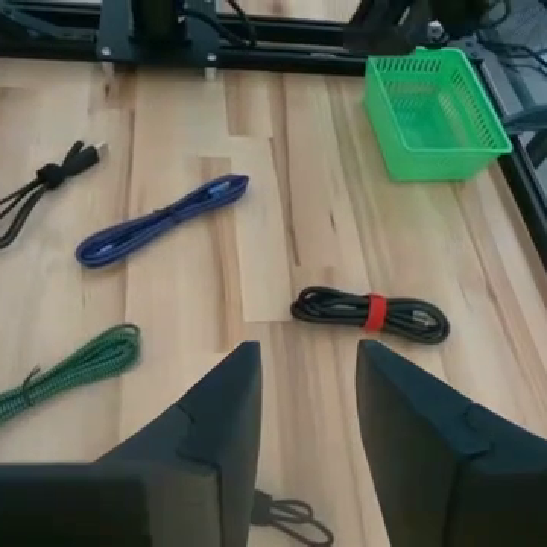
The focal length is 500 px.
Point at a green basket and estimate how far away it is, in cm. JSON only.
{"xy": [441, 134], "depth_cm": 54.3}
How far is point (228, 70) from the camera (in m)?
0.55
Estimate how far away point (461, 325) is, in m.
0.43
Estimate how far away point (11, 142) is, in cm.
45.6
